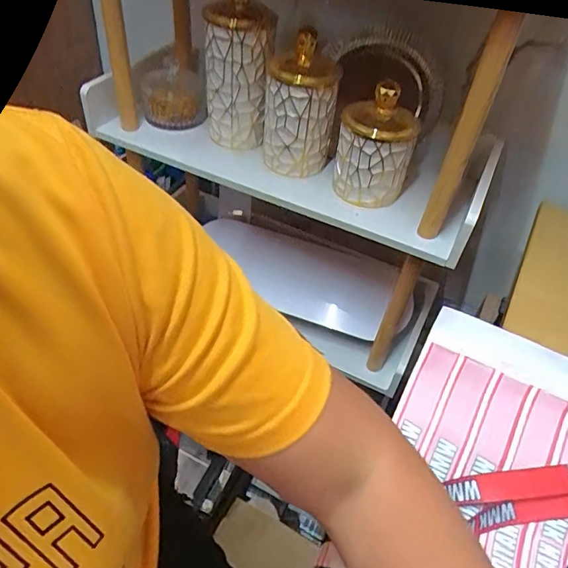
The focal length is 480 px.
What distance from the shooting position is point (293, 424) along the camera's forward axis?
10.04 inches

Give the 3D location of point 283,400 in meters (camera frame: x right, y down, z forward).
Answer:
(-0.001, 0.060, 0.251)

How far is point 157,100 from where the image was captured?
839 mm

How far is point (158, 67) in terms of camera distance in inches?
33.48

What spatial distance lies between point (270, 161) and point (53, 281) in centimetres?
62.0

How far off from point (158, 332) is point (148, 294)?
1.9 cm

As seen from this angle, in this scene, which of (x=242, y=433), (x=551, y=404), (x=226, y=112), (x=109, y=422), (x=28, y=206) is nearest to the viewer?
(x=28, y=206)

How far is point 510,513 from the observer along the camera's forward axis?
421mm

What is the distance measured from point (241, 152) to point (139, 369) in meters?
0.64

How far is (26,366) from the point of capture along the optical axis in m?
0.19

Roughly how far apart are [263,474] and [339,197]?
20.38 inches

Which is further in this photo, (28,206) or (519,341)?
(519,341)

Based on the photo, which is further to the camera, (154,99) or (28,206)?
(154,99)

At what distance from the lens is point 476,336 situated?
1.531ft

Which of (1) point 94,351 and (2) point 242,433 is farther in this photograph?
(2) point 242,433

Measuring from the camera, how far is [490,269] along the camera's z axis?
967 millimetres

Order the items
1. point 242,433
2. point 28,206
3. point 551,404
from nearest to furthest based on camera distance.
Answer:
point 28,206 < point 242,433 < point 551,404

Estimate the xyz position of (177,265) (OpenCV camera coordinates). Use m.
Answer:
(-0.049, -0.009, 0.221)

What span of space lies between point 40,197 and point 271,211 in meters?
0.89

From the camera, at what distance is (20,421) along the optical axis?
190mm

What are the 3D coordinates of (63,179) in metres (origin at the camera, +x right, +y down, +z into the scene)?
(-0.088, -0.042, 0.193)

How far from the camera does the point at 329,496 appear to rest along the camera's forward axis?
285 millimetres

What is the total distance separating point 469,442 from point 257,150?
536mm
